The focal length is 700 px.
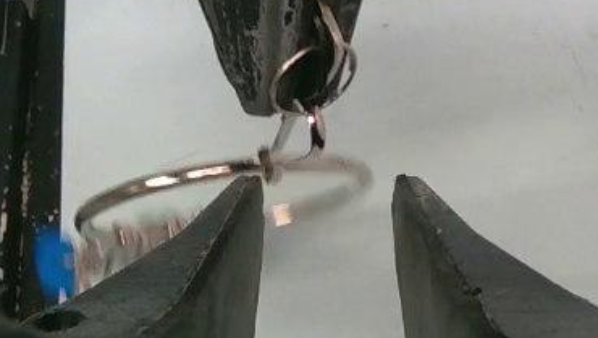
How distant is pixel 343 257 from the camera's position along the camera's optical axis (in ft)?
1.171

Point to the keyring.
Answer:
(157, 183)

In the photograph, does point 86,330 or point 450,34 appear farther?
point 450,34

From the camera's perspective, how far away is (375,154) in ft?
1.266

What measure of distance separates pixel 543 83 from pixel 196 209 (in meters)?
0.221

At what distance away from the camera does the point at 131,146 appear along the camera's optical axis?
15.01 inches

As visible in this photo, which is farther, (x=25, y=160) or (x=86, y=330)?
(x=25, y=160)

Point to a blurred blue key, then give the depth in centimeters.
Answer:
(52, 262), 35.0 centimeters

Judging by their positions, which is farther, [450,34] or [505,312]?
[450,34]

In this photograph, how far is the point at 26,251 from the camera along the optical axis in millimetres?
353

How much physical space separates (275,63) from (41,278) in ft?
0.875

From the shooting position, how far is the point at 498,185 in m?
0.380

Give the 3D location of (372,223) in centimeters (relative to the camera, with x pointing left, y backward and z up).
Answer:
(-3.9, -36.6, -2.8)

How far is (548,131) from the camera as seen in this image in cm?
39.8

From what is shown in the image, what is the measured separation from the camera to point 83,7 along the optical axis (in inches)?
16.75

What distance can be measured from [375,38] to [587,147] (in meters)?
0.141

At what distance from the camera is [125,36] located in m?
0.417

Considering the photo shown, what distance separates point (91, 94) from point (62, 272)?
104mm

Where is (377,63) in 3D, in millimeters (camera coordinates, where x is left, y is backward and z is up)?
(-48, -415, 64)
